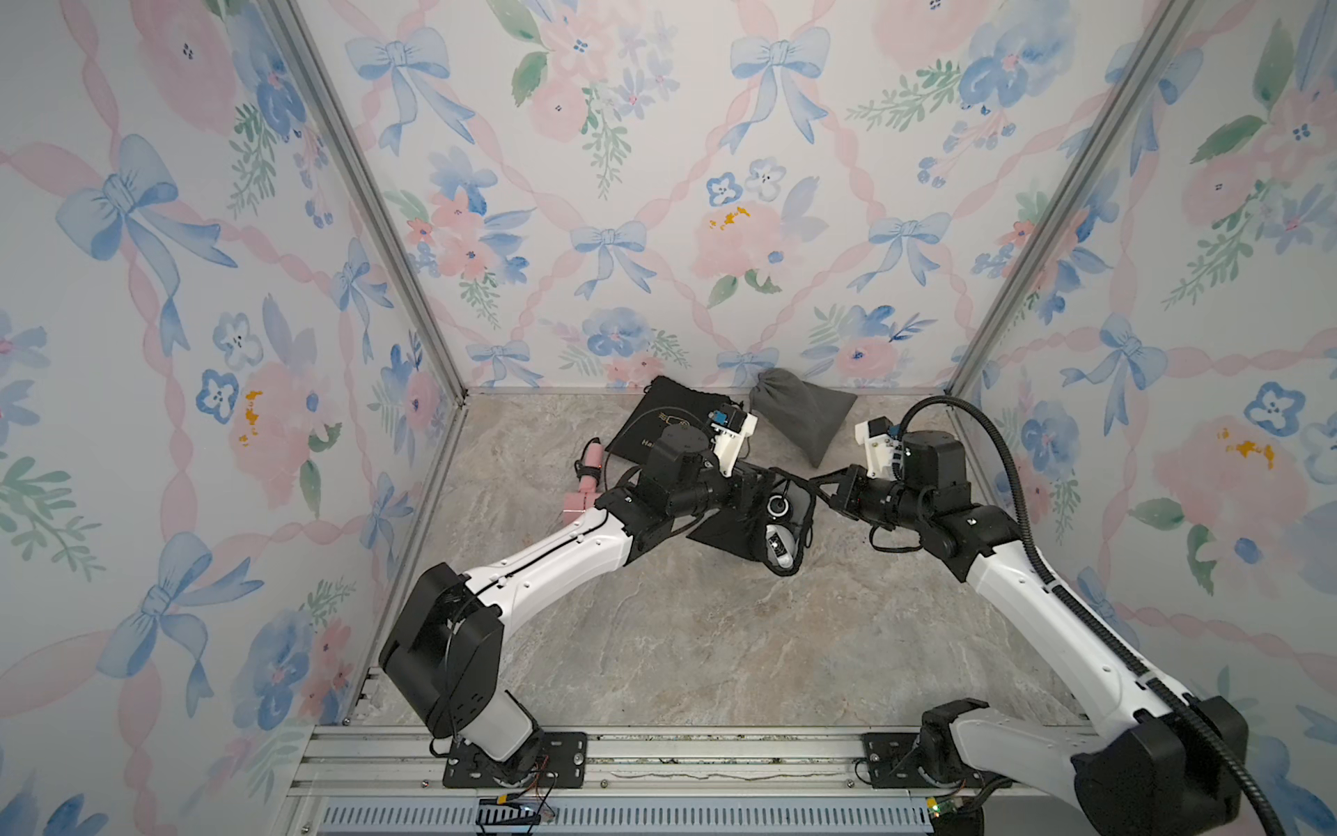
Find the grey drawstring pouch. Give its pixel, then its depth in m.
(778, 394), 1.127 m
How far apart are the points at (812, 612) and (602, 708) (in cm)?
38.3
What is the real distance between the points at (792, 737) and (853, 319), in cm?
81.2
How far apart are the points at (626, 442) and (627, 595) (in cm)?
34.0
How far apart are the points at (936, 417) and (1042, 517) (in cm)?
30.2
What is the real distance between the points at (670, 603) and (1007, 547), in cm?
54.1
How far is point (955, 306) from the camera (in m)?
1.088
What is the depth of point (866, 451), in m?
0.719
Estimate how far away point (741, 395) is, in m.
1.227
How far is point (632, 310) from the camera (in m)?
1.103
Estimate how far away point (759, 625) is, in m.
0.886
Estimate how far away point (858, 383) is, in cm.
125.7
